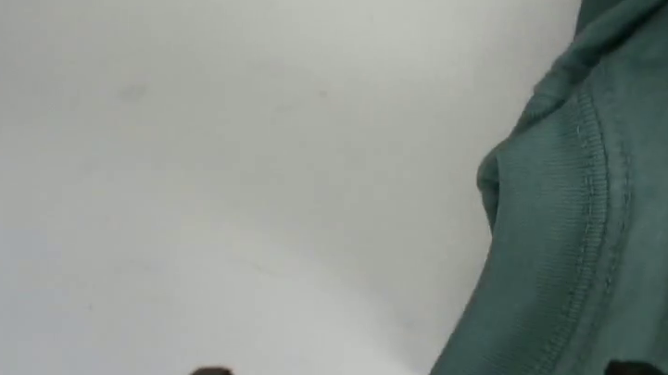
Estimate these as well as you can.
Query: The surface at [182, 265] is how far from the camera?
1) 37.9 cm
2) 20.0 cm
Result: 1) 37.9 cm
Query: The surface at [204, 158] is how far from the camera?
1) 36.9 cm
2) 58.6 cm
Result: 1) 36.9 cm
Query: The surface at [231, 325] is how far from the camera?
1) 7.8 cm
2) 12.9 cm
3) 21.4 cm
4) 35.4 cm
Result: 4) 35.4 cm
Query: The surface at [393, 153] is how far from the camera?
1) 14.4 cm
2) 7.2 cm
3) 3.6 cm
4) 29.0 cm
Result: 4) 29.0 cm
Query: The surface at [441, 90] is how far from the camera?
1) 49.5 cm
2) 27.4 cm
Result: 2) 27.4 cm
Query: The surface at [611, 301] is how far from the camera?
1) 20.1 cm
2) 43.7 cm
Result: 1) 20.1 cm
